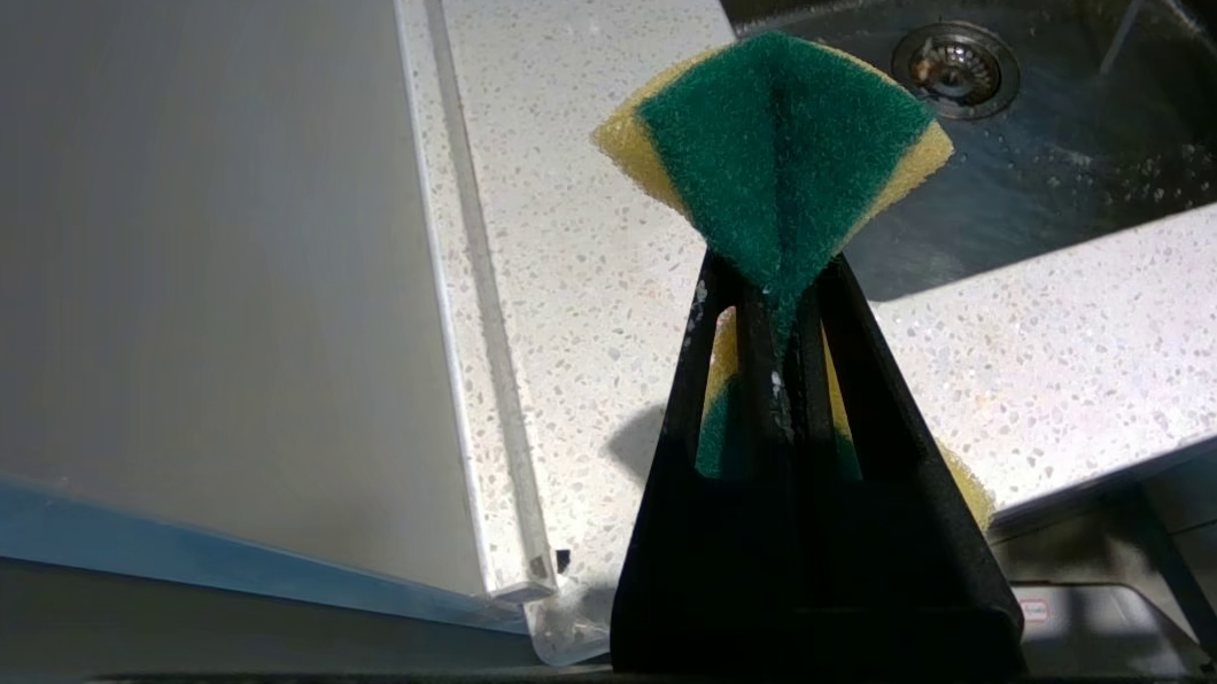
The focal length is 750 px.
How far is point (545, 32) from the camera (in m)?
0.43
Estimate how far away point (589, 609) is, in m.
0.28
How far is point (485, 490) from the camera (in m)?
0.27
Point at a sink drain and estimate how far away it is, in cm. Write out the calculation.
Location: (958, 71)
Opposite edges: (913, 31), (1005, 105)
Apparent size = √((1005 − 913)² + (105 − 31)²) = 118 px
Real size ≈ 11.4 cm
Distance from the camera = focal length × real size ÷ apparent size = 750 × 11.4 ÷ 118 = 72.5 cm
